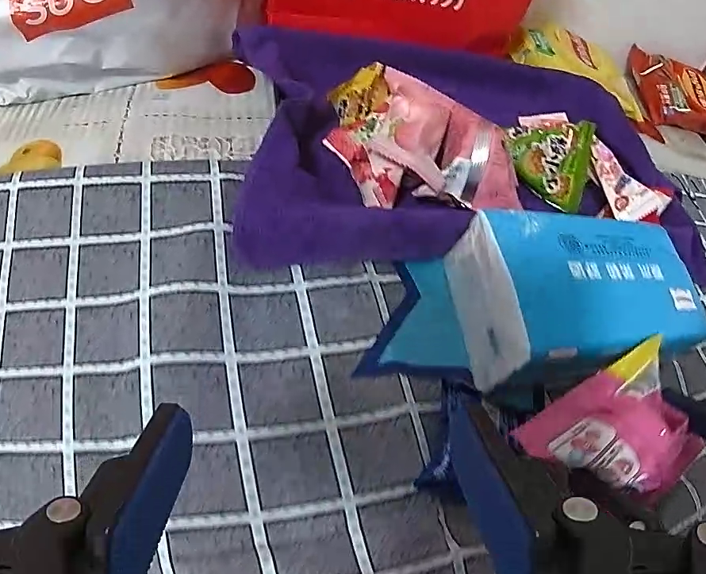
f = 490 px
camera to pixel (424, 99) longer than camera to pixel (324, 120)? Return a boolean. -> False
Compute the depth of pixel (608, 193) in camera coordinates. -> ~32.9 cm.
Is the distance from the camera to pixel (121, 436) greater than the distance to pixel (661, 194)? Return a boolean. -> False
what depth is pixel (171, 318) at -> ~23.3 cm.
